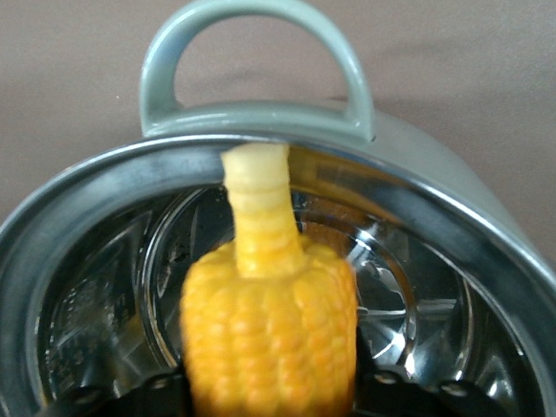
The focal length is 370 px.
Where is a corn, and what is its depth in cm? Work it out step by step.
Position in the image: (269, 303)
Endpoints: (183, 289), (354, 289)
Size in pixels = 354 − 183 = 171 px
Physical size ≈ 5.4 cm
Depth = focal length × physical size / size in pixels = 370 × 5.4 / 171 = 11.7 cm
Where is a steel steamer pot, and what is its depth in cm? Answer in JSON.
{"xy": [462, 301], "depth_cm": 17.5}
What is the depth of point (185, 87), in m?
0.233
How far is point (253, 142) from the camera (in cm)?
9.8
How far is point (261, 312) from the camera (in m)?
0.105
